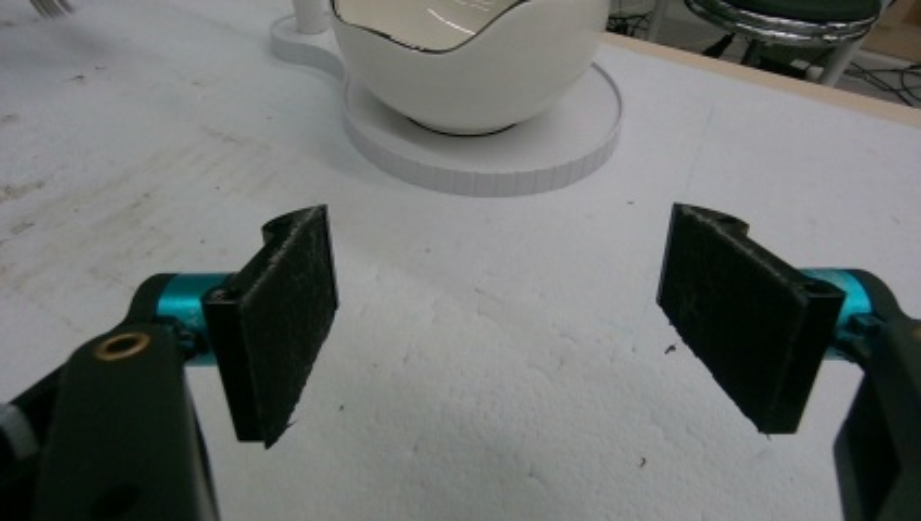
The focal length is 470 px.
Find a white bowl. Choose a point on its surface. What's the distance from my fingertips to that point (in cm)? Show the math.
Where the fingertips would meet: at (496, 296), depth ~ 11.2 cm
White bowl: at (468, 61), depth ~ 19.4 cm
Ahead = object depth - fingertip depth = 19.4 - 11.2 = 8.2 cm
Right of the fingertips ~ -0.5 cm
Down from the fingertips ~ -9.1 cm
Straight-line distance = sqrt(ahead**2 + right**2 + down**2) = sqrt(8.2**2 + (-0.5)**2 + (-9.1)**2) = 12.3 cm
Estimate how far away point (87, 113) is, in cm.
27.6
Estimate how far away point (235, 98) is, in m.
0.29
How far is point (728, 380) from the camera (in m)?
0.09
